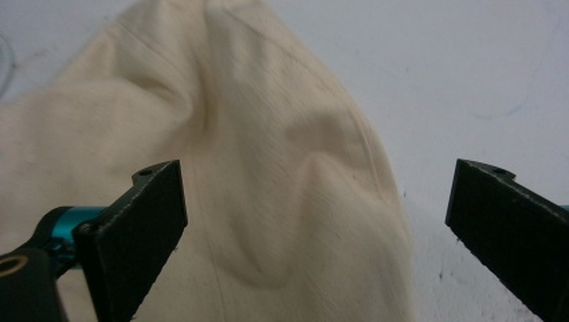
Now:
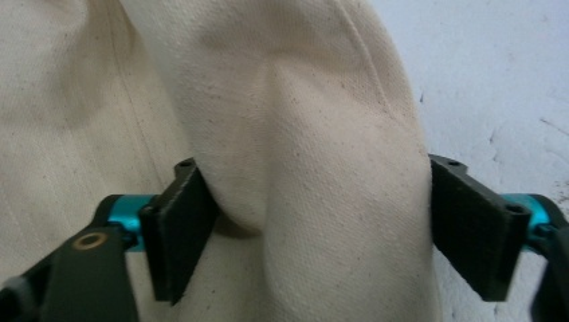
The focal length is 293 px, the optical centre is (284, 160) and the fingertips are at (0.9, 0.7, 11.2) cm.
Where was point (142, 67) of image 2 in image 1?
[207, 150]
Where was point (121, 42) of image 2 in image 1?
[199, 131]
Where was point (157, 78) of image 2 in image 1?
[215, 158]
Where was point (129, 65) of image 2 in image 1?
[199, 147]
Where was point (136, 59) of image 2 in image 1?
[203, 144]
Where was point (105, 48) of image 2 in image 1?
[190, 134]
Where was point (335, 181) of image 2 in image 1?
[355, 234]
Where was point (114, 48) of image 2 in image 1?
[194, 135]
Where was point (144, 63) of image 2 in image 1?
[208, 147]
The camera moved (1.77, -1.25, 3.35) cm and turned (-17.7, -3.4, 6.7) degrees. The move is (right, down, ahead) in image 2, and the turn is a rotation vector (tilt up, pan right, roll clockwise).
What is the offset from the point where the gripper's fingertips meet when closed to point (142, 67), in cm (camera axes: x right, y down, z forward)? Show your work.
In image 1: (207, 150)
Lens distortion: small
Without the rotation = (207, 150) rotated by (17.7, 3.4, -6.7) degrees = (216, 65)
Shift in x = 216 - 142 = 74 px
Pixels from centre = 216 - 284 = -68 px
Depth = (focal length × move right - pixels from centre × move ahead) / shift = (293 × 1.77 - (-68) × 3.35) / 74 = (518.61 - (-227.8)) / 74 = 746.41 / 74 = 10.1 cm
Right of the camera = (x - centre x) × depth / focal length = (142 - 284) × 10.1 / 293 = -4.9 cm
Down from the camera = (y - centre y) × depth / focal length = (67 - 160) × 10.1 / 293 = -3.2 cm
From the fingertips = (right, down, depth) - fingertips = (-4.9, -3.2, 10.1) - (0.9, 0.7, 11.2) = (-5.8, -3.9, -1.1) cm
If I closed now, would that point be between the fingertips? no
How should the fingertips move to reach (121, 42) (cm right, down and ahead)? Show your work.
In image 1: (199, 131)
Lens distortion: small
Without the rotation = (199, 131) rotated by (17.7, 3.4, -6.7) degrees = (203, 45)
Shift in x = 203 - 121 = 82 px
Pixels from centre = 203 - 284 = -81 px
Depth = (focal length × move right - pixels from centre × move ahead) / shift = (293 × 1.77 - (-81) × 3.35) / 82 = (518.61 - (-271.35)) / 82 = 789.96 / 82 = 9.6 cm
Right of the camera = (x - centre x) × depth / focal length = (121 - 284) × 9.6 / 293 = -5.3 cm
Down from the camera = (y - centre y) × depth / focal length = (42 - 160) × 9.6 / 293 = -3.9 cm
From the fingertips = (right, down, depth) - fingertips = (-5.3, -3.9, 9.6) - (0.9, 0.7, 11.2) = (-6.2, -4.6, -1.6) cm
If I closed now, would that point be between the fingertips? no
